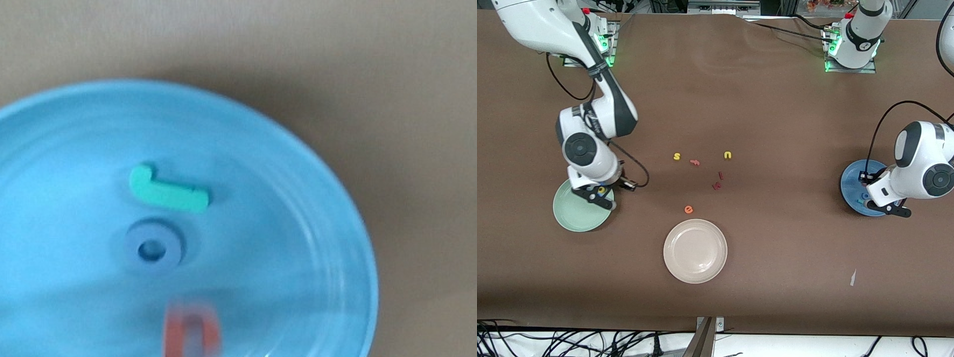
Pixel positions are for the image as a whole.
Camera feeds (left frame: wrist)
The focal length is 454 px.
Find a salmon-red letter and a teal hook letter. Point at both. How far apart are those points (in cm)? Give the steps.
Salmon-red letter: at (190, 347), depth ≈ 21.6 cm
Teal hook letter: at (168, 191), depth ≈ 18.1 cm
Difference in the image plane ≈ 7.2 cm
Depth difference = 21.6 - 18.1 = 3.5 cm
Distance = √(difference in the image plane² + depth difference²) = √(7.2² + 3.5²) = 8.0 cm
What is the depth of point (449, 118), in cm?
18.6
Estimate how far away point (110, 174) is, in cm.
18.3
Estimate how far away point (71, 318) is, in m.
0.209
